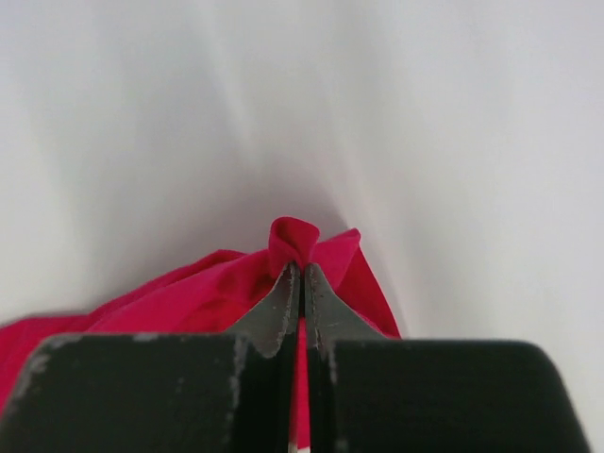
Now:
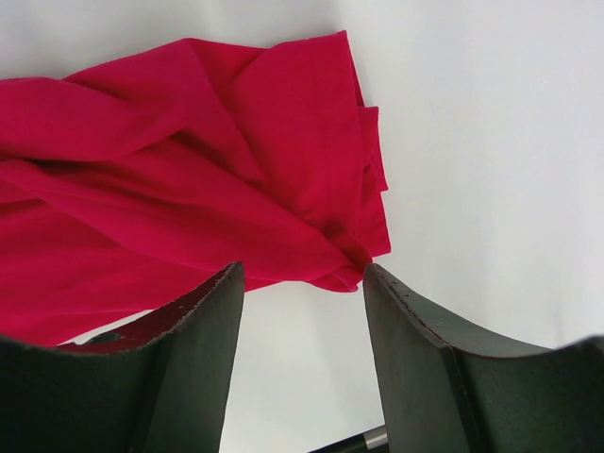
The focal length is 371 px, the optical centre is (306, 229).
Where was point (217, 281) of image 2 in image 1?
on the gripper
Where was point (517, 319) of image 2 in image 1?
out of view
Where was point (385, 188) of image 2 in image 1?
hidden
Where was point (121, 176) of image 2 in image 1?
hidden
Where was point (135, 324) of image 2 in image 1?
on the gripper
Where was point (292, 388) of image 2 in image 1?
out of view
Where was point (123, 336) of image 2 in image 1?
on the gripper
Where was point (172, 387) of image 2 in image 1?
on the gripper
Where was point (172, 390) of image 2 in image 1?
on the gripper
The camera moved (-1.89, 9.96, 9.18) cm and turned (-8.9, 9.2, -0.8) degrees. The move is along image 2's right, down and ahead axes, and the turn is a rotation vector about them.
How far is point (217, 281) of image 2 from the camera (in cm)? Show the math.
In image 1: it moves with the camera, so can't triangulate
Estimated depth ≈ 11.8 cm
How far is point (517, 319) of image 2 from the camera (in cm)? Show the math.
In image 1: out of view, so can't triangulate
Estimated depth ≈ 33.0 cm
